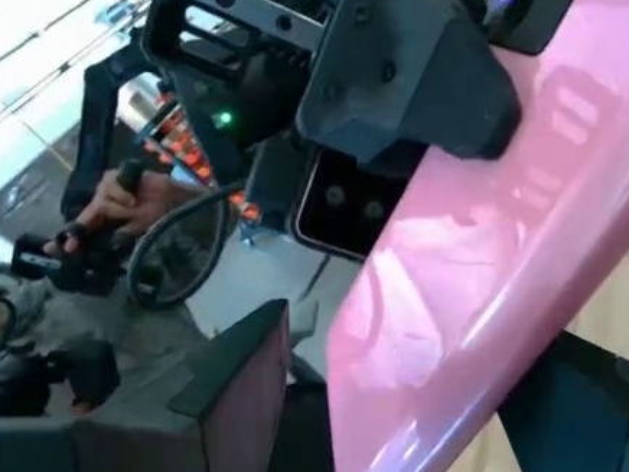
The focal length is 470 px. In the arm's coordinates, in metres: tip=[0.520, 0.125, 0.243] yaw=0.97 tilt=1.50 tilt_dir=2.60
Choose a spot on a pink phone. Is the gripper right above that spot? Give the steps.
Pink phone: at (512, 230)
Going straight down, the gripper lands at: (394, 326)
Gap right in the image ≈ 0.034 m
Gap up in the image ≈ -0.012 m (measured parallel to the ground, though from here the point appears above the landing spot)
Image right, in the arm's axes = (cos(yaw), sin(yaw)) = (cos(0.97), sin(0.97)) = (0.565, 0.825)
Image up, in the arm's axes = (-sin(yaw), cos(yaw)) = (-0.825, 0.565)
Move = gap right * image right + gap up * image up = 0.034 * (0.565, 0.825) + (-0.012) * (-0.825, 0.565) = (0.029, 0.021) m
Target = tip + move = (0.520, 0.125) + (0.029, 0.021) = (0.549, 0.146) m
Distance to move = sqrt(0.029^2 + 0.021^2) = 0.036 m
Lined up (within 0.02 m)? 0.036 >= 0.02, so no
